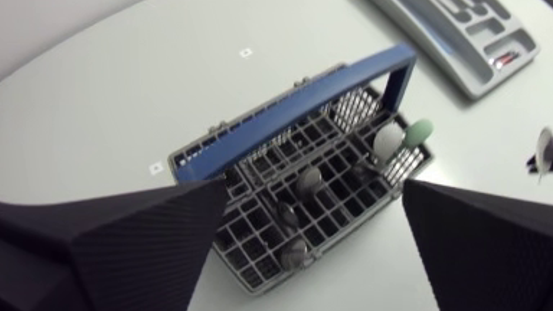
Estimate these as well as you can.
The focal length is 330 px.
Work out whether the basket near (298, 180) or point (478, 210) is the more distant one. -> basket near (298, 180)
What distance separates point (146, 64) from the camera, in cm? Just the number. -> 50.6
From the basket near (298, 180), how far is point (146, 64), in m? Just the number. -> 0.376
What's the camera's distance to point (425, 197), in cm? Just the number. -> 8.5
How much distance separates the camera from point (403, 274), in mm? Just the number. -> 359
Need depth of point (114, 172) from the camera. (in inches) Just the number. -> 16.5
